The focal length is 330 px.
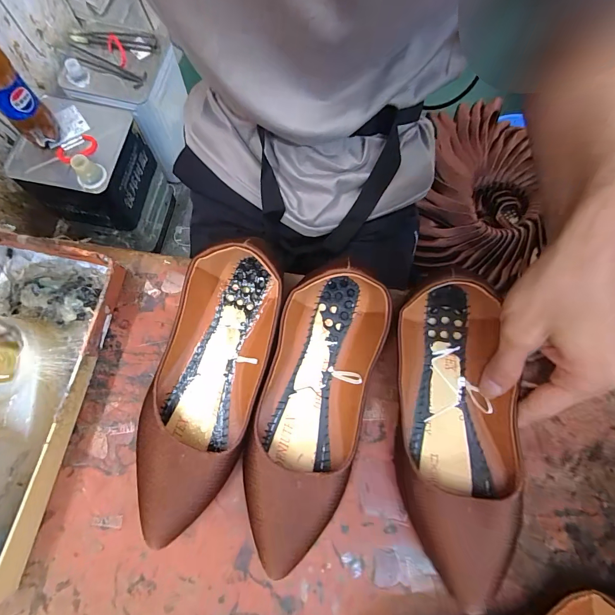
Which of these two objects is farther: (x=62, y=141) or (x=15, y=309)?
(x=62, y=141)

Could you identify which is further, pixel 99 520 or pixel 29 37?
pixel 29 37

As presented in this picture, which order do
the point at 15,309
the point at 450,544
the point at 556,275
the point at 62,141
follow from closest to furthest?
the point at 556,275 → the point at 450,544 → the point at 15,309 → the point at 62,141

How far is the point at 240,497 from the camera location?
0.27 m

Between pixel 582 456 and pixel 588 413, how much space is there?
0.04 m

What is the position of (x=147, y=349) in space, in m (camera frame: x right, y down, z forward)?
(-0.149, 0.039, 0.298)

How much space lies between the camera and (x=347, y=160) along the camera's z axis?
1.281 feet

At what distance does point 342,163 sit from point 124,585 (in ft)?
1.49

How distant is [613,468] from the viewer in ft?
0.98

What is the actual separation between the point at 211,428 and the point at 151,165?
89.1 cm

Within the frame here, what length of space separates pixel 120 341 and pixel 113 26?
111.9 centimetres

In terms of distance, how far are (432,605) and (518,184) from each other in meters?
1.04

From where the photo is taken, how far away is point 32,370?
249 mm

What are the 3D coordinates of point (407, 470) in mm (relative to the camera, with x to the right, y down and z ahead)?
(79, 131, 265)

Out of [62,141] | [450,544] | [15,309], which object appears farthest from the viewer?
[62,141]

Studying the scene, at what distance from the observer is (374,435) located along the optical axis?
0.962 ft

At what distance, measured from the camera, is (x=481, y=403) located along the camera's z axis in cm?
27.5

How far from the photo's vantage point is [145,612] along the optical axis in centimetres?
24.8

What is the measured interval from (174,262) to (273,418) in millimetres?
179

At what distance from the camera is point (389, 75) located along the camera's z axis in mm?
323

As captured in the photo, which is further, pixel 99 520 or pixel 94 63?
pixel 94 63

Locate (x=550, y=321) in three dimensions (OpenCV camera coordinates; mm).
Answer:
(152, 9, 214)

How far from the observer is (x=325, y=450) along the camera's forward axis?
0.919 feet
